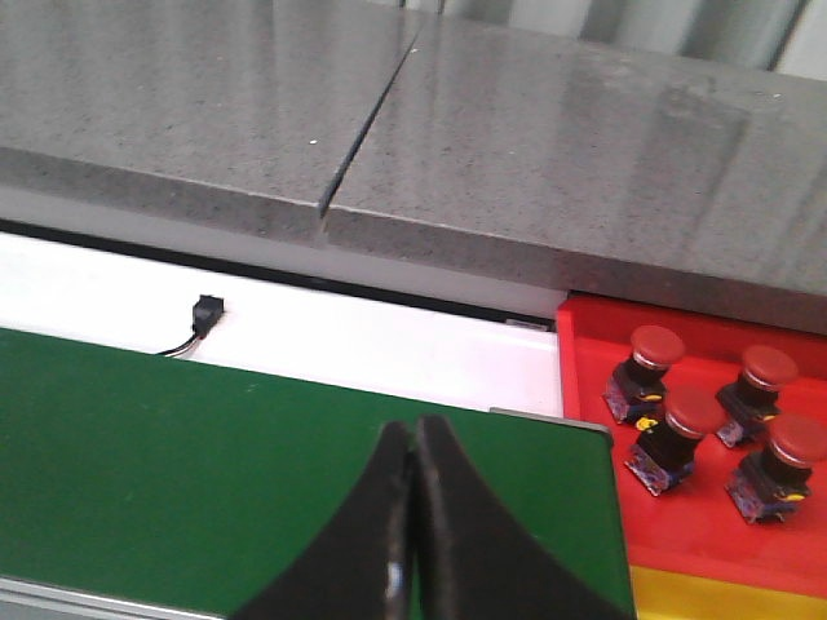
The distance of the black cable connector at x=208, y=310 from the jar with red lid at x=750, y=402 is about 41.9 centimetres.
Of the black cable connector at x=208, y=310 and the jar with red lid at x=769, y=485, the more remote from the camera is the black cable connector.
